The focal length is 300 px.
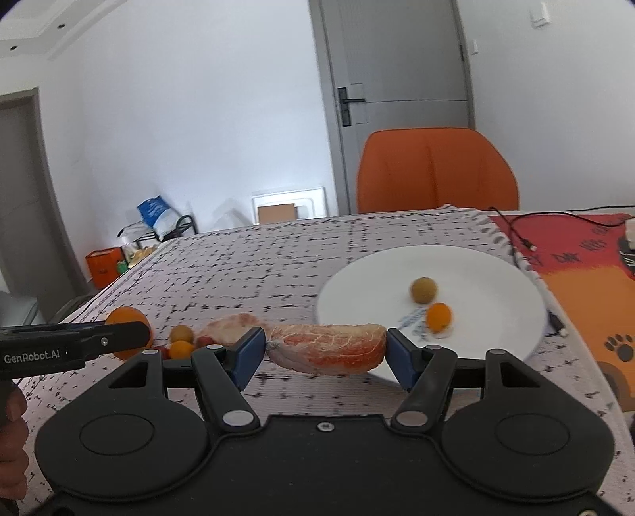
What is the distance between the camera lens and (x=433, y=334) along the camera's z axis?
24.6 centimetres

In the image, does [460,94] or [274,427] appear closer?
[274,427]

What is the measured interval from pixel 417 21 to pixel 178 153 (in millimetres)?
1739

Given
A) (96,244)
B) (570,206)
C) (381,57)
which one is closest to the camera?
(570,206)

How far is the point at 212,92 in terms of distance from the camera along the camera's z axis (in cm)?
153.5

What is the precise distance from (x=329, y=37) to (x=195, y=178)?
1240 millimetres

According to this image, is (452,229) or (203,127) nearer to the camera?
(452,229)

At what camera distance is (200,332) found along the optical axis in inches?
11.07

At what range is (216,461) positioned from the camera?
42 millimetres

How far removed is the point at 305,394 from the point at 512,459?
0.193 meters

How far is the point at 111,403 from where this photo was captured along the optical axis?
1.98 inches

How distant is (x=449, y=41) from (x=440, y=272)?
1721 mm

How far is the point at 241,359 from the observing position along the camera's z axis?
97 mm

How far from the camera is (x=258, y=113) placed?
1.590 meters

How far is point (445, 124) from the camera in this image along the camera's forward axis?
4.942 ft

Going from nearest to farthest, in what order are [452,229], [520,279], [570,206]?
[520,279], [452,229], [570,206]

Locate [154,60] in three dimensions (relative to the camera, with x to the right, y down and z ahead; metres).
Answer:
(-1.172, -1.375, 1.417)

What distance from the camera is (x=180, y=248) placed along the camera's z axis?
0.559m

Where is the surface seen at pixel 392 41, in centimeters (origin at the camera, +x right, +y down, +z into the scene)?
(37.6, -125.3, 131.7)

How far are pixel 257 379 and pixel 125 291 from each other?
33.7cm

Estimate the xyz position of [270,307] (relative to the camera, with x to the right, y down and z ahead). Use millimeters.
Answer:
(-63, 51, 328)

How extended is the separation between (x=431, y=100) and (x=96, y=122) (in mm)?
2428

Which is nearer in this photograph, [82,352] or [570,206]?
[82,352]
